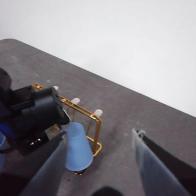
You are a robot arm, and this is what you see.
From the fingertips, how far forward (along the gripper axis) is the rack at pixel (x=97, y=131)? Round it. approx. 35 centimeters
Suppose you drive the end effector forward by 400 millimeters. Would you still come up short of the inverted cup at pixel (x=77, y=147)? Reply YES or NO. NO
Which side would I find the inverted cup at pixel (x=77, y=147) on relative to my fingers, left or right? left
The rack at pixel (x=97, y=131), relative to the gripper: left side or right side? left
